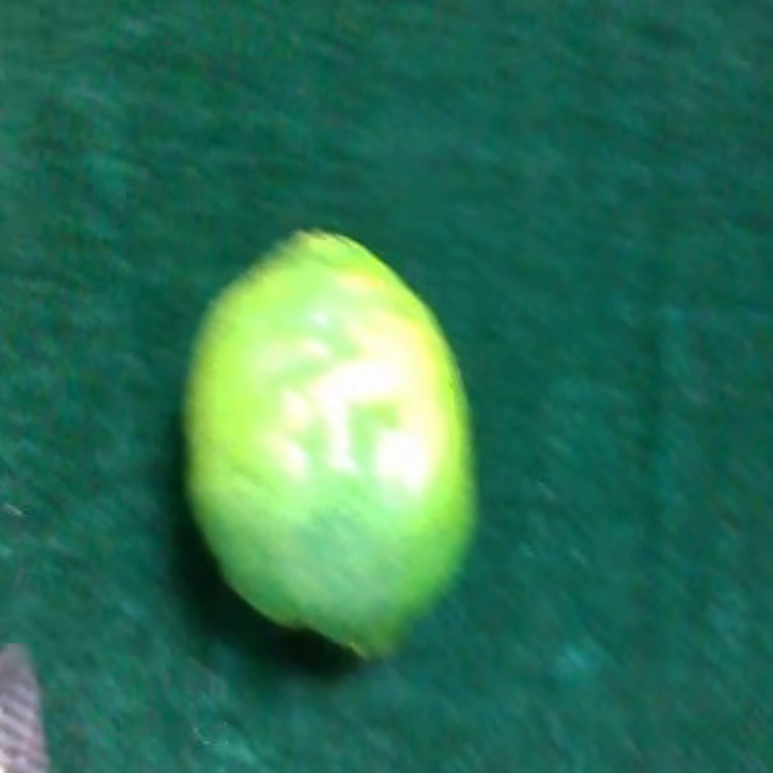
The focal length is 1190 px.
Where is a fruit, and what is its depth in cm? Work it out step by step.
Position in the image: (327, 439)
Opposite edges: (321, 233), (335, 643)
Size in the image = √((335 − 321)² + (643 − 233)²) = 410 px
Real size ≈ 8.4 cm
Distance = focal length × real size ÷ size in the image = 1190 × 8.4 ÷ 410 = 24.4 cm
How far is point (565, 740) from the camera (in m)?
0.299
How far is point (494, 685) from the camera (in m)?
0.296
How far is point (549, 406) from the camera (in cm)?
30.4
